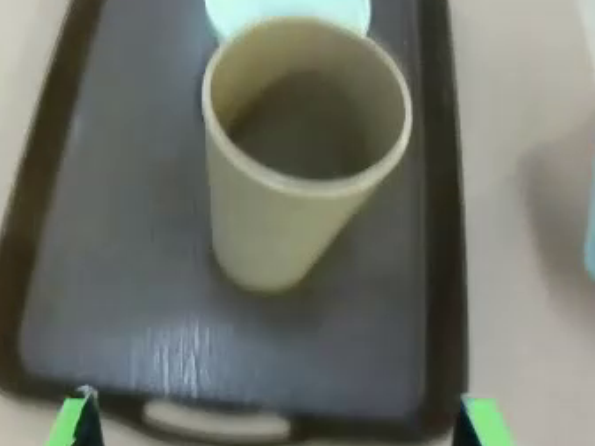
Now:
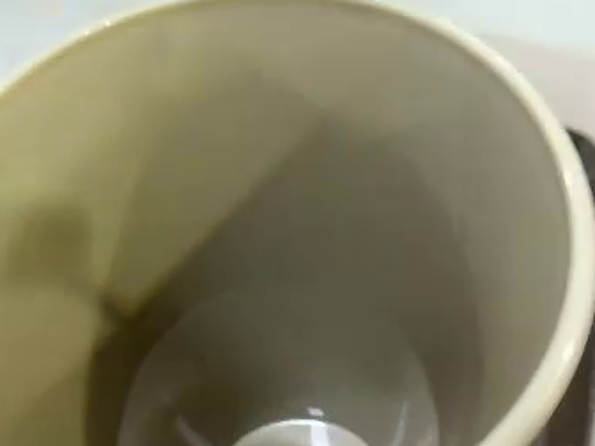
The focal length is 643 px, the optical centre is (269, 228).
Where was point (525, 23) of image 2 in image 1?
out of view
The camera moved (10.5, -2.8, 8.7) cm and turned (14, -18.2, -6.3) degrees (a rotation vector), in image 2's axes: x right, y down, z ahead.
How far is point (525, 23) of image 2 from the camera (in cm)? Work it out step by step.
In image 1: out of view, so can't triangulate
Depth ≈ 191.2 cm
